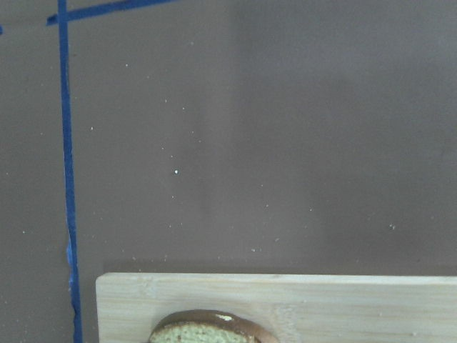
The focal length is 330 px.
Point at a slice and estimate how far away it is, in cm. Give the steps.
Position in the image: (196, 325)
Edges: (156, 326), (260, 326)
Apparent span = 260 − 156 = 104 px
Actual span ≈ 7.1 cm
Depth = focal length × actual span / apparent span = 330 × 7.1 / 104 = 22.5 cm
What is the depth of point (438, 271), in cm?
20.3
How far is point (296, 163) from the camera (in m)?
0.22
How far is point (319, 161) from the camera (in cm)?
22.0
